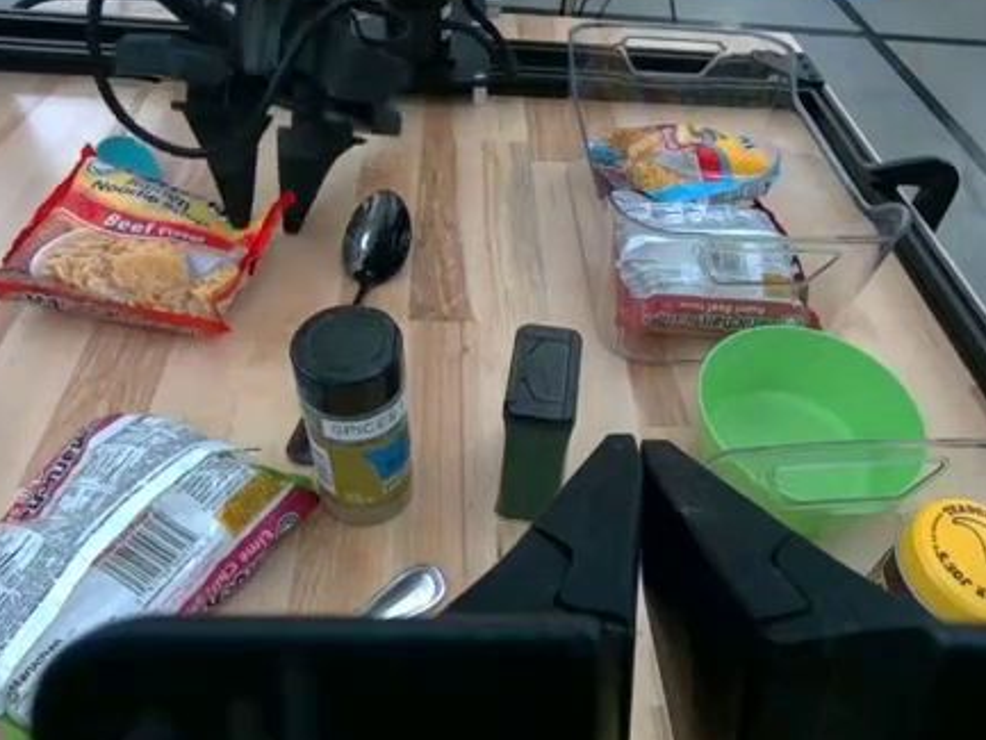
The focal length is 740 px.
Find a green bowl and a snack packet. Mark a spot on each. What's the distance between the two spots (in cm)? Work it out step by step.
Green bowl: at (795, 388), depth ≈ 43.7 cm
Snack packet: at (128, 251), depth ≈ 43.2 cm
Gap across the image ≈ 40.1 cm
Depth gap = 43.7 − 43.2 = 0.5 cm
Straight-line distance = √(gap across the image² + depth gap²) = √(40.1² + 0.5²) = 40.1 cm
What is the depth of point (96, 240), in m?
0.436
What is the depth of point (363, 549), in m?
0.348
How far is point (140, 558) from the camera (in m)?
0.291
